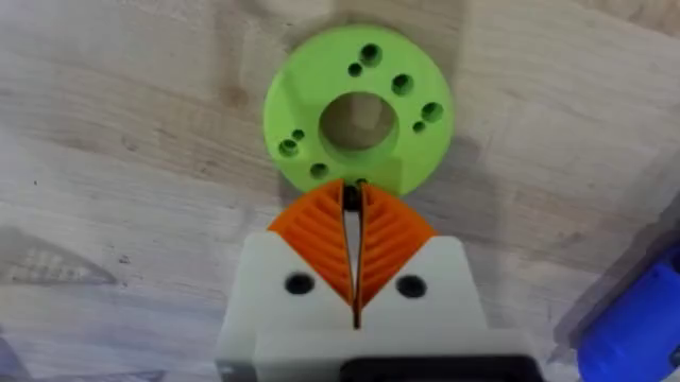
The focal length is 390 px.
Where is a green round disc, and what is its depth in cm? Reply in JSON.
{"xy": [359, 58], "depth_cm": 18.3}
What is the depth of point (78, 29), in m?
0.177
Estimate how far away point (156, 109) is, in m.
0.197
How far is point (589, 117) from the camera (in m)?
0.203
